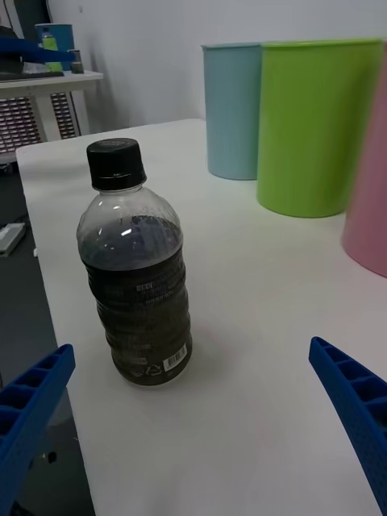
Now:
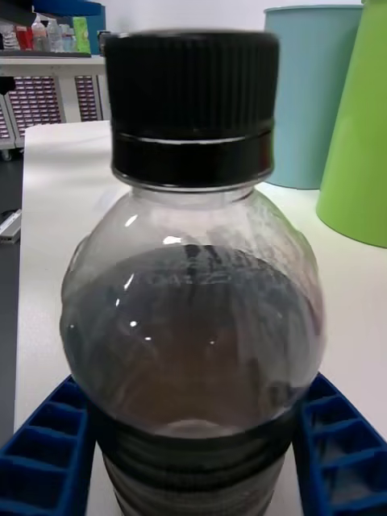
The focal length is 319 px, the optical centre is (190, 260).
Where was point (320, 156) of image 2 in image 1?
[257, 153]
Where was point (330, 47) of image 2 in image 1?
[250, 72]
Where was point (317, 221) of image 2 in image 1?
[255, 204]
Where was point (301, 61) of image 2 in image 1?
[231, 84]
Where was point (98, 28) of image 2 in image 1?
[68, 47]
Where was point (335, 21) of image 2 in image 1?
[250, 55]
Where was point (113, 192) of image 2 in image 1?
hidden
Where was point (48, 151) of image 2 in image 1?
[39, 169]
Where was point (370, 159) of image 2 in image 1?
[280, 155]
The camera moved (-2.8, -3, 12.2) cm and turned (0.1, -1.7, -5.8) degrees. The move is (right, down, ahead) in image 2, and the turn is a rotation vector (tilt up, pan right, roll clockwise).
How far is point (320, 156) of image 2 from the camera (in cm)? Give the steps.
Match in image 1: (257, 153)
Lens distortion: small
Without the rotation = (257, 153) rotated by (-0.1, 1.7, 5.8) degrees = (277, 161)
Parallax in x = 277 - 320 = -43 px
Pixels from centre = 277 - 190 = 87 px
Depth = (focal length * move right - pixels from centre * move ahead) / parallax = (319 * (-2.8) - 87 * 12.2) / (-43) = (-893.2 - 1061.4) / (-43) = -1954.6 / (-43) = 45.5 cm
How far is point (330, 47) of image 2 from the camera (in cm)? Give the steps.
Match in image 1: (250, 72)
Lens distortion: too large to triangulate
Depth by eye ~ 37.3 cm
